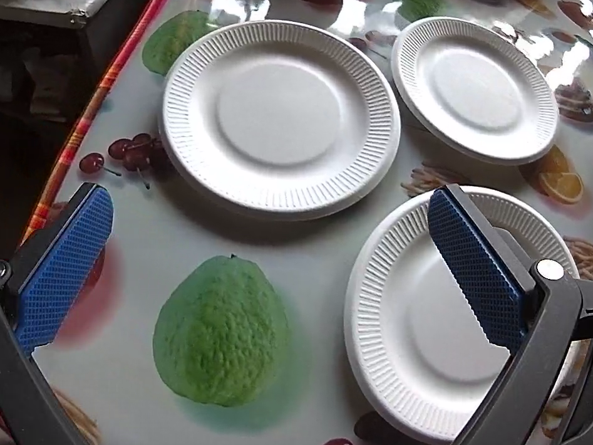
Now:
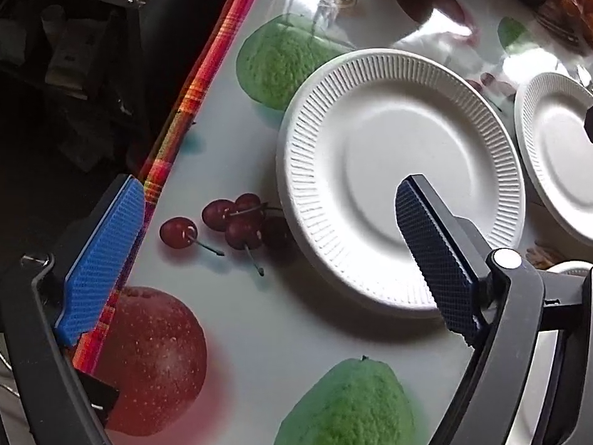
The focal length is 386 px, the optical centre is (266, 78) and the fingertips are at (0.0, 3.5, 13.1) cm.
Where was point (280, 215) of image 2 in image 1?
[162, 147]
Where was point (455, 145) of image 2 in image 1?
[325, 86]
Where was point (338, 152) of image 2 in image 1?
[211, 100]
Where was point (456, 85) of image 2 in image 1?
[325, 39]
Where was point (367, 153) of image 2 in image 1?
[238, 99]
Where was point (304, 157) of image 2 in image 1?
[180, 106]
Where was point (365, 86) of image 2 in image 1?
[237, 50]
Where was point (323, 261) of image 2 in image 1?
[195, 177]
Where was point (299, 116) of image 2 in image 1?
[176, 75]
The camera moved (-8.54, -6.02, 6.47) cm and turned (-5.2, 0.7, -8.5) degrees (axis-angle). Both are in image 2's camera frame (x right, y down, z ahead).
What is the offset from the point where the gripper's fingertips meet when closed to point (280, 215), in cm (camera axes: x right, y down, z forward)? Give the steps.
Same point in image 1: (162, 147)
Lens distortion: small
Corrected for the turn = (162, 147) rotated by (5.2, -0.7, 8.5) degrees = (152, 95)
Shift in x = 152 − 280 = -128 px
Pixels from centre = 152 − 266 = -114 px
Depth = (focal length × move right − pixels from centre × move ahead) ÷ shift = (386 × (-8.54) − (-114) × 6.47) ÷ (-128) = (-3296.44 − (-737.58)) ÷ (-128) = -2558.86 ÷ (-128) = 20.0 cm
Right of the camera ≈ 0.8 cm
Down from the camera ≈ 7.4 cm
Offset = (right, down, depth) − fingertips = (0.8, 7.4, 20.0) − (0.0, 3.5, 13.1) = (0.8, 3.9, 6.9) cm
Between the fingers? no
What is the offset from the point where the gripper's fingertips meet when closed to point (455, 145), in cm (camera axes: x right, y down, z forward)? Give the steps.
Same point in image 1: (325, 86)
Lens distortion: too large to triangulate
Depth ≈ 23.8 cm
Right of the camera ≈ 12.9 cm
Down from the camera ≈ 4.6 cm
Offset = (right, down, depth) − fingertips = (12.9, 4.6, 23.8) − (0.0, 3.5, 13.1) = (12.9, 1.1, 10.7) cm
Between the fingers? no
